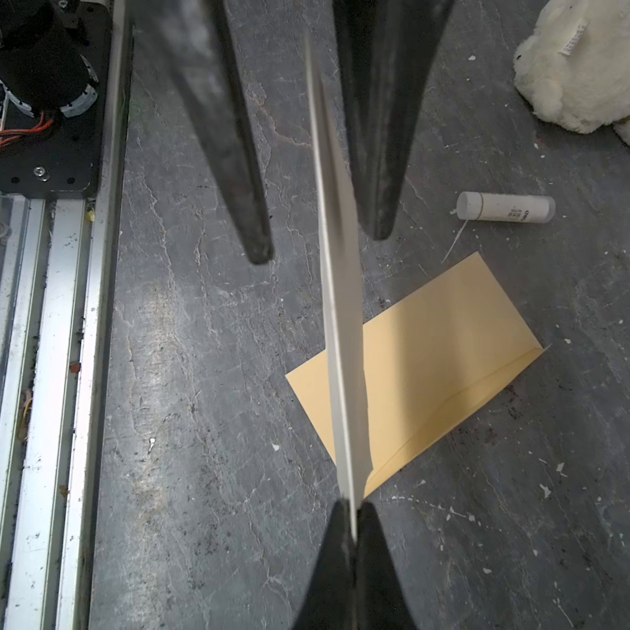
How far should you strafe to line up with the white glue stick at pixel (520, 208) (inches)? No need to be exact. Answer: 7 to the right
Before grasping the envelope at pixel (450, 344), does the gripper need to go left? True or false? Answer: False.
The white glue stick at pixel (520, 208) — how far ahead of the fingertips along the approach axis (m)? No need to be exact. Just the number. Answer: 0.30
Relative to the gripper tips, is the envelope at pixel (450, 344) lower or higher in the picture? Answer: Higher.
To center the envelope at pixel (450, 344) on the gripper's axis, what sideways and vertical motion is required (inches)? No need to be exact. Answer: 4 to the right, then 3 down
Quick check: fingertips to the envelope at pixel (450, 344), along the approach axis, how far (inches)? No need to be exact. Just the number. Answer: 9
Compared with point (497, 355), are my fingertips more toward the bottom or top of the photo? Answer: Bottom.
